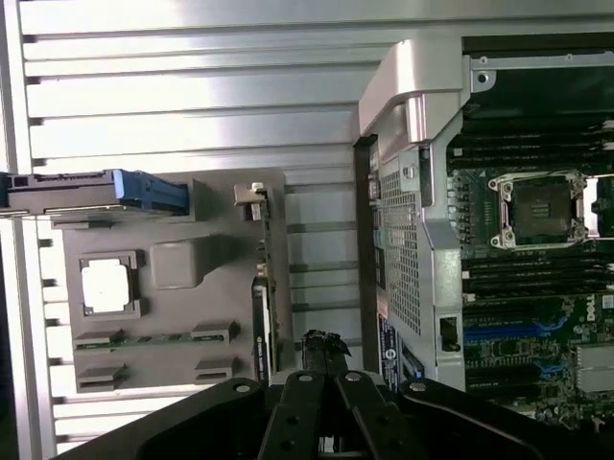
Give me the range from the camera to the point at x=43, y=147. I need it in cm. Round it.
The depth is 37 centimeters.
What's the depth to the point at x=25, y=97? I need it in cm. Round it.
Roughly 37 centimeters.
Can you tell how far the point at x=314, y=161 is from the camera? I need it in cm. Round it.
It's about 38 centimeters away.
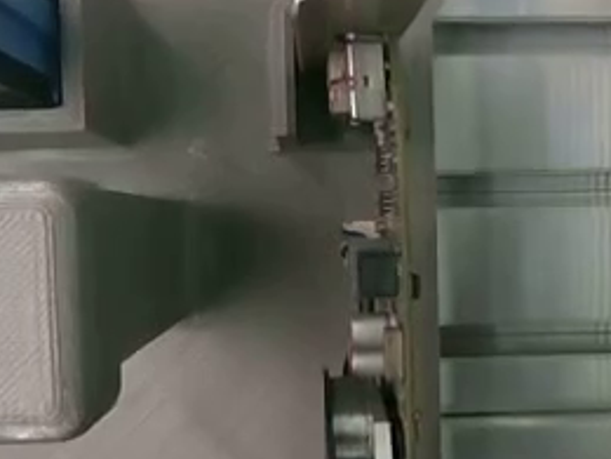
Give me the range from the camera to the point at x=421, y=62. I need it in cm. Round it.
The depth is 23 centimeters.
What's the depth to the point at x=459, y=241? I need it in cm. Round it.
Roughly 24 centimeters.
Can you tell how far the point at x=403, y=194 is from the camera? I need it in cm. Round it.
It's about 15 centimeters away.
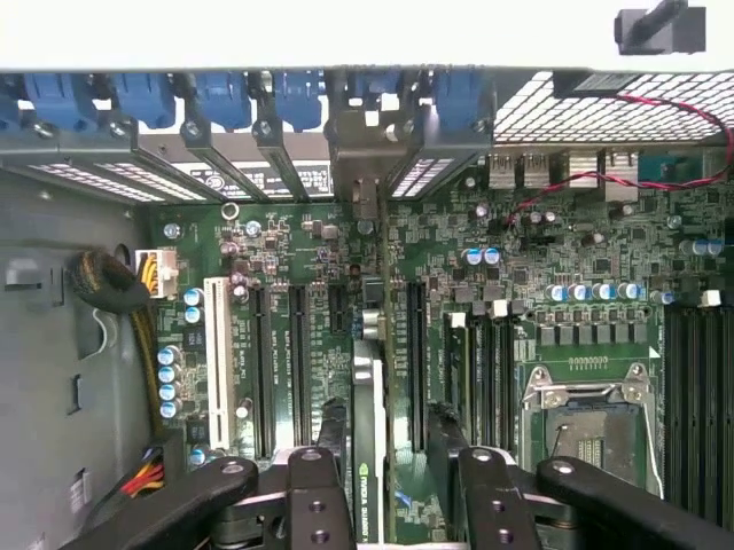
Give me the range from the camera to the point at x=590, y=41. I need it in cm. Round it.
The depth is 9 centimeters.
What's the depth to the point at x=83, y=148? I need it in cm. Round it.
Roughly 13 centimeters.
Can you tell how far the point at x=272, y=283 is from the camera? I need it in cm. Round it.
It's about 24 centimeters away.
